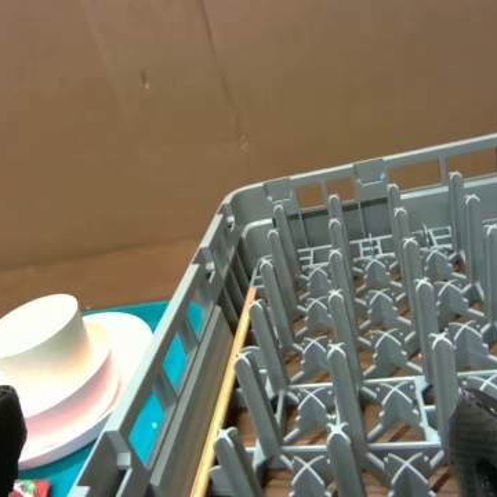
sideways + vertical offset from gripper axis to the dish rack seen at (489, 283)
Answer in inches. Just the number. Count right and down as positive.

7.2, 3.4

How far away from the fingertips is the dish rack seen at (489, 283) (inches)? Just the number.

11.5

